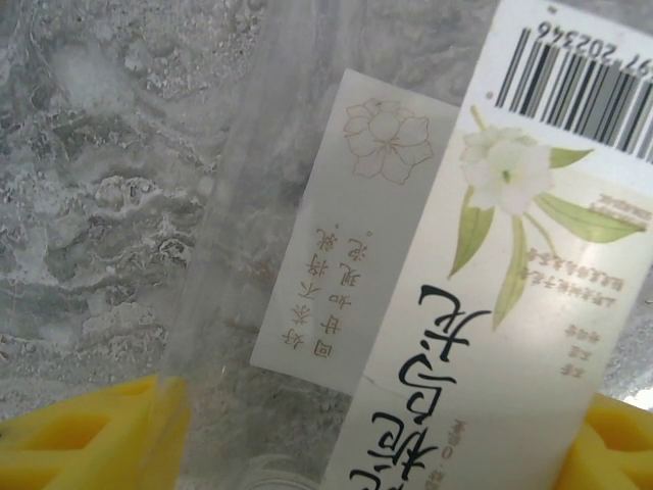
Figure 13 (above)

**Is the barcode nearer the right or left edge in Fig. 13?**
right

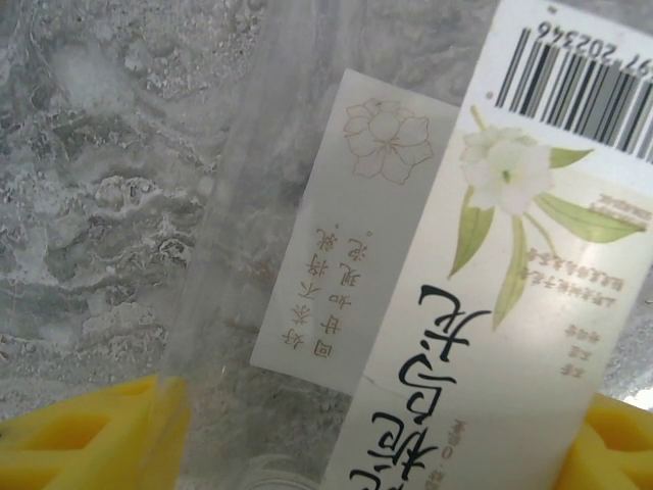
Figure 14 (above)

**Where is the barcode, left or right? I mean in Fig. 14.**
right

